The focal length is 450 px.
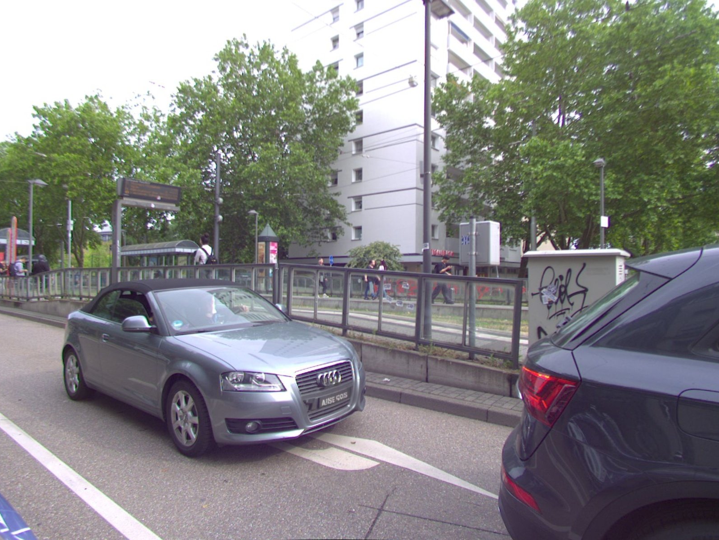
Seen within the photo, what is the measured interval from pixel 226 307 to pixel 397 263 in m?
28.9

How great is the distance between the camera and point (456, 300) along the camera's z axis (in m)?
17.3

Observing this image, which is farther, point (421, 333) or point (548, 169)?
point (548, 169)

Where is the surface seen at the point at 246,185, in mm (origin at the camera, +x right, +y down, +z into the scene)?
(-10106, -7372, 39834)

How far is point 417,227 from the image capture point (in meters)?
39.9

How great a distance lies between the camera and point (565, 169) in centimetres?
2715

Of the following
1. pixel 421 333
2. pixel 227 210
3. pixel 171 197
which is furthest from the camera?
pixel 227 210

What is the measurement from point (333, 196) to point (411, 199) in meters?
9.41

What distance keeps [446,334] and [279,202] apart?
3137cm

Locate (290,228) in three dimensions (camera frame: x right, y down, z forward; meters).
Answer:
(-5.84, -3.44, 37.92)

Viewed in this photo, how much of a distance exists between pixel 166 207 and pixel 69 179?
33855mm

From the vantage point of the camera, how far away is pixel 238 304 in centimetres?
495

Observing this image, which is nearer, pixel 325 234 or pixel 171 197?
pixel 171 197

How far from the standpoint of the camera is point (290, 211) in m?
37.3

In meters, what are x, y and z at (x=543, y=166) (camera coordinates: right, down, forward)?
(10.04, -5.51, 25.02)

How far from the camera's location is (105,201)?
141 feet

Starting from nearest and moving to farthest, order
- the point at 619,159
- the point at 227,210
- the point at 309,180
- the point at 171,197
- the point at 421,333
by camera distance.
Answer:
1. the point at 421,333
2. the point at 171,197
3. the point at 619,159
4. the point at 309,180
5. the point at 227,210

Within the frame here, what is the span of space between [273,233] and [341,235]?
34.4ft

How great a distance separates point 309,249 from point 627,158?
1182 inches

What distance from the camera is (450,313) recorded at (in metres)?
14.9

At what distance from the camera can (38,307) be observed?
1460 centimetres

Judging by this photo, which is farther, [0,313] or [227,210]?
[227,210]

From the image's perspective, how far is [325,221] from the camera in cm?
4189
